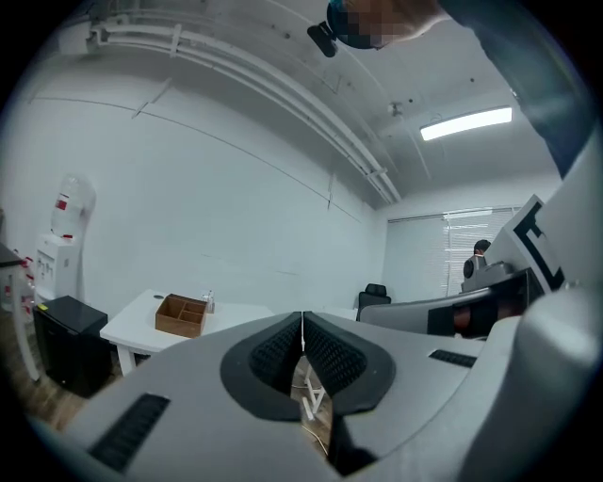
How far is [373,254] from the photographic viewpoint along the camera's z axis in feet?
8.189

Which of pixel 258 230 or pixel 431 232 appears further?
pixel 431 232

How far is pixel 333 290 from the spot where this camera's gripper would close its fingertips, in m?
1.939

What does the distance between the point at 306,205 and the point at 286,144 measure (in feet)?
2.676

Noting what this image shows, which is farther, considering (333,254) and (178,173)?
(333,254)

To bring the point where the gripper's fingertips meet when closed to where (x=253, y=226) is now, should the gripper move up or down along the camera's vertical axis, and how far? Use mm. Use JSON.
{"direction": "up", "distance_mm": 198}

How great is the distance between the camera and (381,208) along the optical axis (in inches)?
102.60

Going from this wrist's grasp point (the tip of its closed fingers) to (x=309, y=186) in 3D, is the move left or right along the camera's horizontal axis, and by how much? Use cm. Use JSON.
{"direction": "right", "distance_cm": 8.8}

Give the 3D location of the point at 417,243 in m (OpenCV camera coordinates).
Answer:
(1.886, 0.027, 1.946)

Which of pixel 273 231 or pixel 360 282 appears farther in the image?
pixel 360 282

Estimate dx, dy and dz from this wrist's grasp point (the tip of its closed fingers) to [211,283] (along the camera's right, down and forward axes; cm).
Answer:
(-76.4, 30.1, 94.2)

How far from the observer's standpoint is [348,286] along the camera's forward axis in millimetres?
2098

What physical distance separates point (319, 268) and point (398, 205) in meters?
1.970

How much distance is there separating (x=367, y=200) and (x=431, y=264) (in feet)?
5.239

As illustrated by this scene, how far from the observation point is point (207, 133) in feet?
3.335

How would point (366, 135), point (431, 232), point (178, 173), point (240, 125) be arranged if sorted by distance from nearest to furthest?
point (178, 173), point (240, 125), point (431, 232), point (366, 135)

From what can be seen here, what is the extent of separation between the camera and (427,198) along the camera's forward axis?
1.946m

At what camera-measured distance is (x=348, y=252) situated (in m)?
2.117

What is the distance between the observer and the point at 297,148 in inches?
64.73

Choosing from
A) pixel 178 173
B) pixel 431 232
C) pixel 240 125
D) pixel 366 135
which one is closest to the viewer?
pixel 178 173

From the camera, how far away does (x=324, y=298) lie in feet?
5.898

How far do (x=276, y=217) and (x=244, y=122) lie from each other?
1143mm

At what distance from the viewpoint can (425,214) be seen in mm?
1921

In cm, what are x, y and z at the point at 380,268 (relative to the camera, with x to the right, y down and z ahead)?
(139.3, 48.4, 233.0)

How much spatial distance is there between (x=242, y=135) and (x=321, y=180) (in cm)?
113.4

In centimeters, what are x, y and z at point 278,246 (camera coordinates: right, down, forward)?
(-24.0, 4.6, 144.2)

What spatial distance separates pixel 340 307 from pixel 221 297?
5.346 ft
